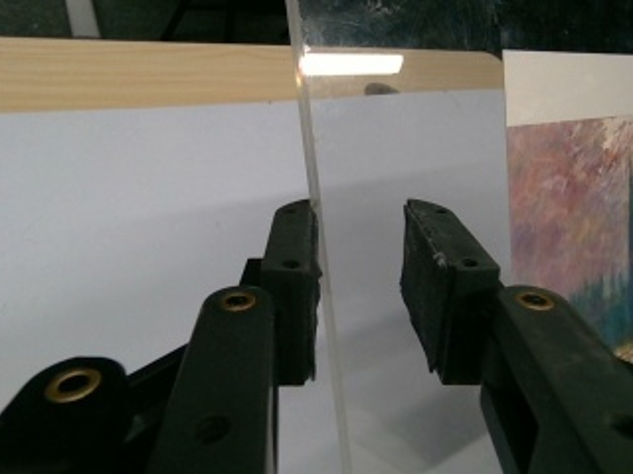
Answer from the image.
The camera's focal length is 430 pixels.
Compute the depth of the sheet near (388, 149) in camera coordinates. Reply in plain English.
Roughly 12.3 centimetres from the viewpoint.
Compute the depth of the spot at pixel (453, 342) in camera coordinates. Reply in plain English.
Roughly 8.0 centimetres from the viewpoint.
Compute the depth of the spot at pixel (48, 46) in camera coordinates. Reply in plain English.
Roughly 34.4 centimetres from the viewpoint.
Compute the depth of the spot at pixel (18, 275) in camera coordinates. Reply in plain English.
Roughly 23.0 centimetres from the viewpoint.
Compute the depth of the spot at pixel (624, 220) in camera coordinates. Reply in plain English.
Roughly 16.7 centimetres from the viewpoint.
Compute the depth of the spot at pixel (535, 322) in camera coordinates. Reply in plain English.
Roughly 6.7 centimetres from the viewpoint.
